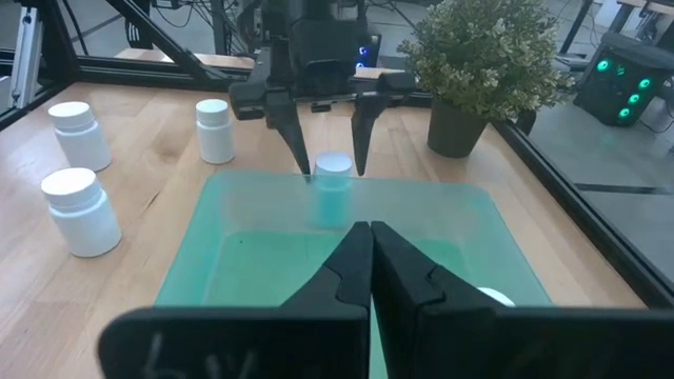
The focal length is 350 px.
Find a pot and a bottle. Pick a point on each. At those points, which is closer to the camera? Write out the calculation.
Pot: at (457, 125), depth ≈ 45.6 cm
Bottle: at (80, 208), depth ≈ 26.9 cm
Compare the depths: 26.9 < 45.6
Answer: bottle
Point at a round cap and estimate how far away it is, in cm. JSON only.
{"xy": [212, 108], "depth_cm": 38.9}
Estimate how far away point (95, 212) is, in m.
0.278
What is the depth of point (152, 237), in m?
0.321
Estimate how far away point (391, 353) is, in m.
0.082
